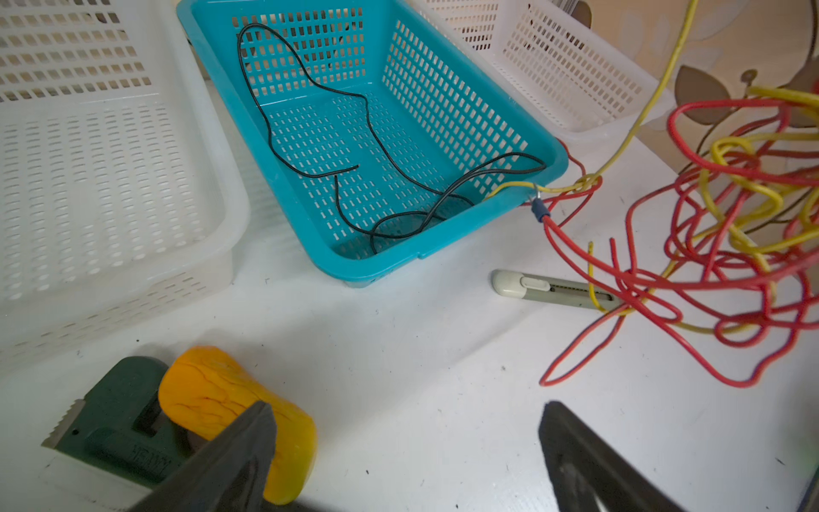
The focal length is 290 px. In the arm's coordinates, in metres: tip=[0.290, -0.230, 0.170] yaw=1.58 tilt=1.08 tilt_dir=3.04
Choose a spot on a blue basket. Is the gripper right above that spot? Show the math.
Blue basket: at (445, 118)
Where the gripper would land: (365, 448)
Gap right in the image: about 0.072 m
Gap up in the image: about 0.334 m
Image right, in the arm's axes = (cos(yaw), sin(yaw)) = (cos(1.58), sin(1.58)) = (-0.009, 1.000)
Image up, in the arm's axes = (-sin(yaw), cos(yaw)) = (-1.000, -0.009)
Move = gap right * image right + gap up * image up = 0.072 * (-0.009, 1.000) + 0.334 * (-1.000, -0.009) = (-0.335, 0.069) m
New position = tip + move = (0.290, -0.230) + (-0.335, 0.069) = (-0.045, -0.161) m
Length of the move = sqrt((-0.335)^2 + 0.069^2) = 0.342 m
Lined up (within 0.02 m)? 0.342 >= 0.02, so no
